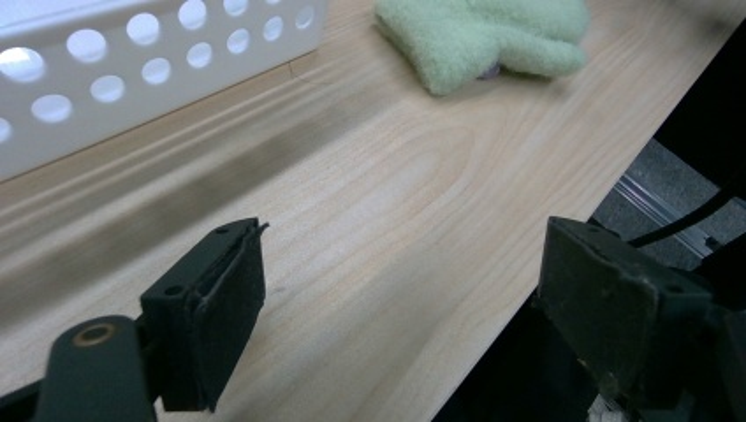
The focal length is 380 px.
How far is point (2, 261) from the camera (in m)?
0.102
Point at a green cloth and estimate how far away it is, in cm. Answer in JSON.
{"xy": [456, 36], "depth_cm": 17.2}
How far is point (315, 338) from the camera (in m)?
0.112
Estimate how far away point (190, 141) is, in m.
0.135
